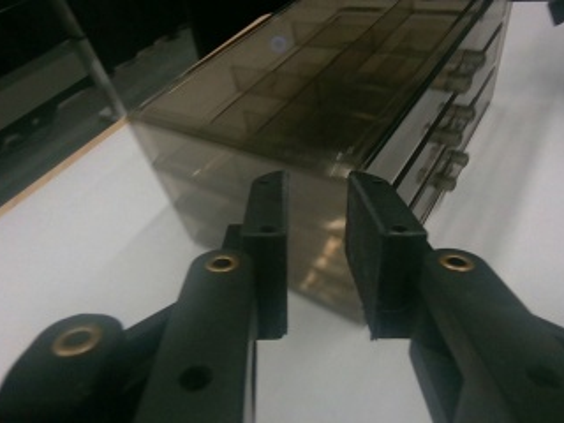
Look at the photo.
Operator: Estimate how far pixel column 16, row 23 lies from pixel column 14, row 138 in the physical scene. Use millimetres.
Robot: Around 519 mm.
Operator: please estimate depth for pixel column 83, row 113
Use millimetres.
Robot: Roughly 1977 mm from the viewpoint.
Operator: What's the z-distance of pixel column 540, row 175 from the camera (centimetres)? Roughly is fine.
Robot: 25 cm.
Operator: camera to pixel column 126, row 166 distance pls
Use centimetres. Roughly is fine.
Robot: Roughly 36 cm.
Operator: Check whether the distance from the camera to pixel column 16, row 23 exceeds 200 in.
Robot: no
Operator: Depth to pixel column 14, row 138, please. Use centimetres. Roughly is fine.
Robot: 188 cm from the camera.
